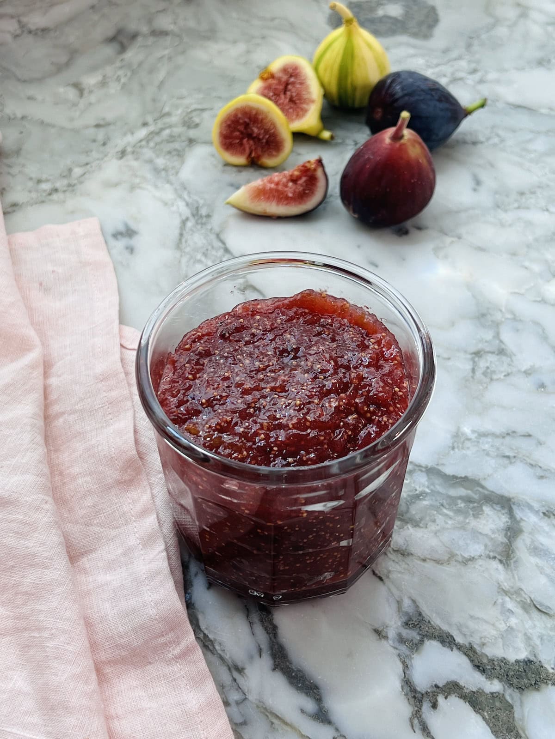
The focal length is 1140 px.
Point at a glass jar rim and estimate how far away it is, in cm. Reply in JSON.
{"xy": [309, 470], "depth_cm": 32.9}
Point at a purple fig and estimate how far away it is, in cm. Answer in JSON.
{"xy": [420, 106], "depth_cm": 52.4}
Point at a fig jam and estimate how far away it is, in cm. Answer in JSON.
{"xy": [279, 423], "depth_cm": 34.6}
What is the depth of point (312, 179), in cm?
51.1
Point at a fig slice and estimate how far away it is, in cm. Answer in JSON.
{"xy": [284, 192], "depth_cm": 51.2}
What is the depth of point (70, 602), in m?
0.36
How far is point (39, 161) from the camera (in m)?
0.55
